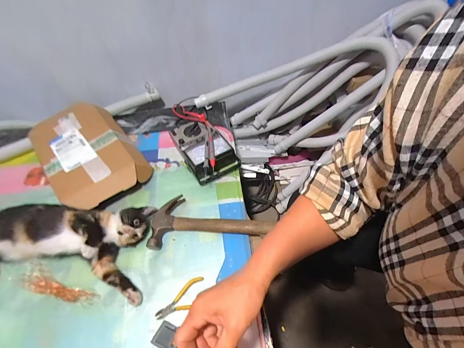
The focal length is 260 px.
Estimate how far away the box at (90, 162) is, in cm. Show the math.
Edge pixels: (69, 107), (113, 197)
Actual size ~ 25.1 cm
Size in pixels = sqrt((113 - 69)**2 + (197 - 107)**2) = 100 px
Depth = focal length * actual size / size in pixels = 260 * 25.1 / 100 = 65.3 cm
